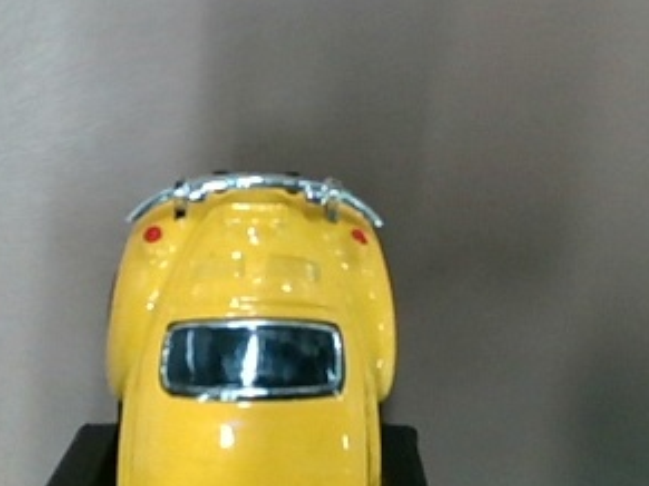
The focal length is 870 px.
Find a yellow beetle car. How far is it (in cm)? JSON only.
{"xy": [250, 313], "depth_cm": 12.3}
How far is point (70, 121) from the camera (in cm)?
19.8
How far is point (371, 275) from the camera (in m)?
0.137
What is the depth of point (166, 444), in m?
0.118
